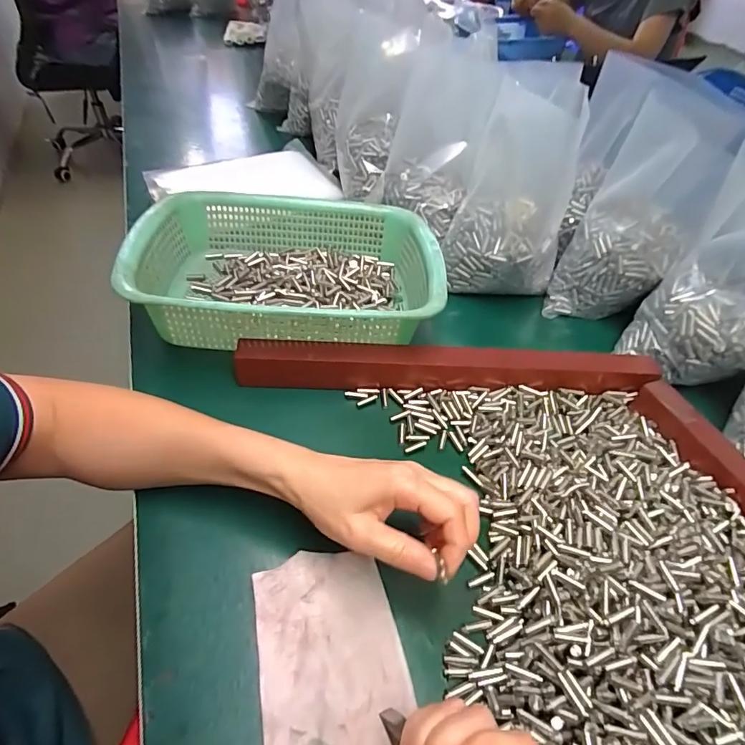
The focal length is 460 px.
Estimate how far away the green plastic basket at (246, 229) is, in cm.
49.1
